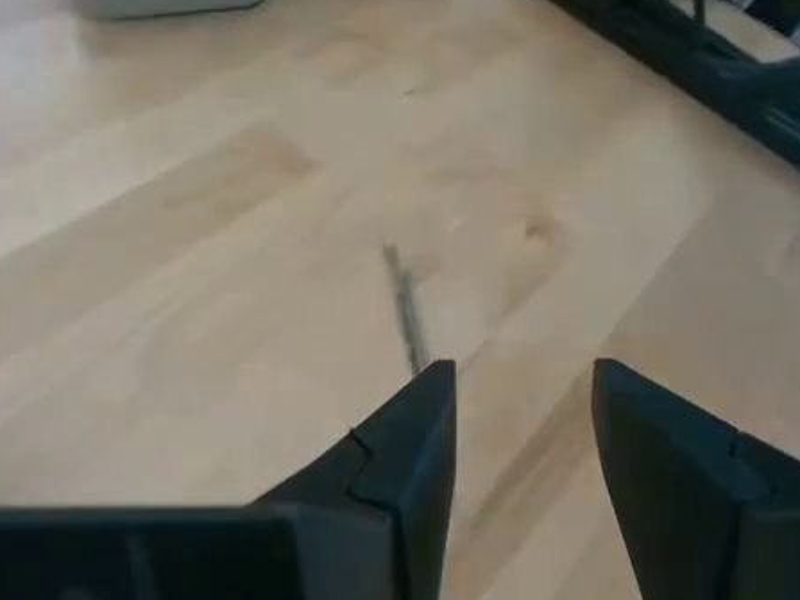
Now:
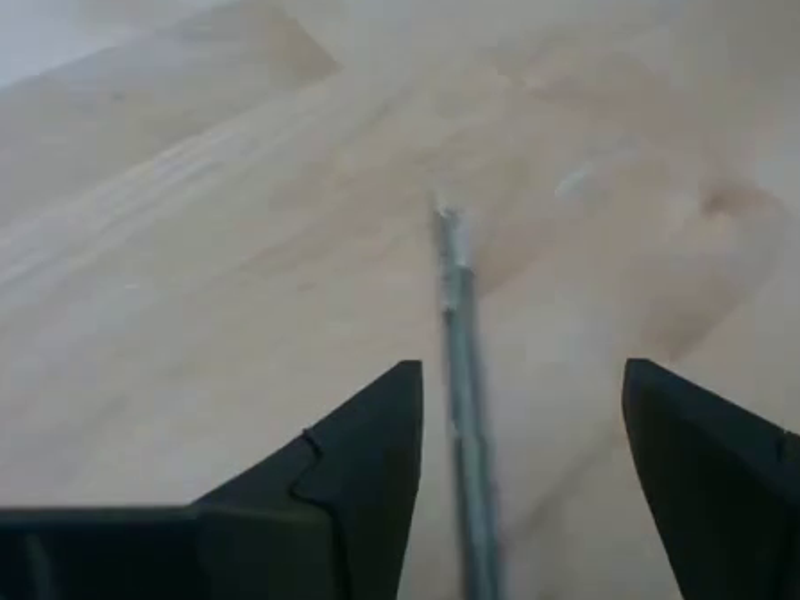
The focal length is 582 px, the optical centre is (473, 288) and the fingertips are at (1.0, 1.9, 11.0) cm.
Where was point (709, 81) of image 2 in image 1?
[528, 159]
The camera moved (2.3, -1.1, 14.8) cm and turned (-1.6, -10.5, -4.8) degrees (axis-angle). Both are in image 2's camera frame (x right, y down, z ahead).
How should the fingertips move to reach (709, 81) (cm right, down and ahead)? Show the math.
Match in image 1: (528, 159)
Lens distortion: small
Corrected for the turn = (528, 159) rotated by (1.6, 10.5, 4.8) degrees = (651, 147)
Parallax in y = 147 − 81 = 66 px
Pixels from centre = 147 − 288 = -141 px
Depth = (focal length × move down − pixels from centre × move ahead) ÷ parallax = (582 × (-1.1) − (-141) × 14.8) ÷ 66 = (-640.2 − (-2086.8)) ÷ 66 = 1446.6 ÷ 66 = 21.9 cm
Right of the camera = (x − centre x) × depth ÷ focal length = (709 − 473) × 21.9 ÷ 582 = 8.9 cm
Down from the camera = (y − centre y) × depth ÷ focal length = (81 − 288) × 21.9 ÷ 582 = -7.8 cm
Offset = (right, down, depth) − fingertips = (8.9, -7.8, 21.9) − (1.0, 1.9, 11.0) = (7.9, -9.7, 10.9) cm
Between the fingers? no
